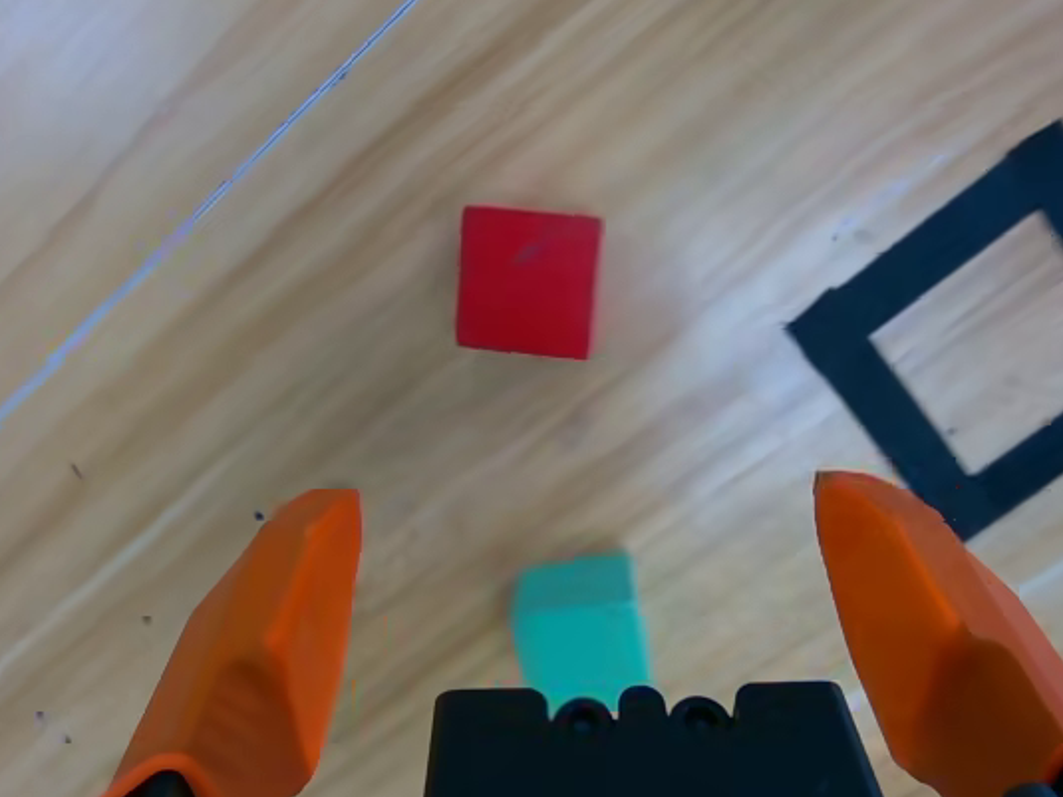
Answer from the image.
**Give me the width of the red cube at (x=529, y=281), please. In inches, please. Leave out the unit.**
1.5

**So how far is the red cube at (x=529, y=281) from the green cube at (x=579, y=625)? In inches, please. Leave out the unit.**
4.3

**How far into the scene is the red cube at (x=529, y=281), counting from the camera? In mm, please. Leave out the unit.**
222

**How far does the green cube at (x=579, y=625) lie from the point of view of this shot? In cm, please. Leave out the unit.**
25.1

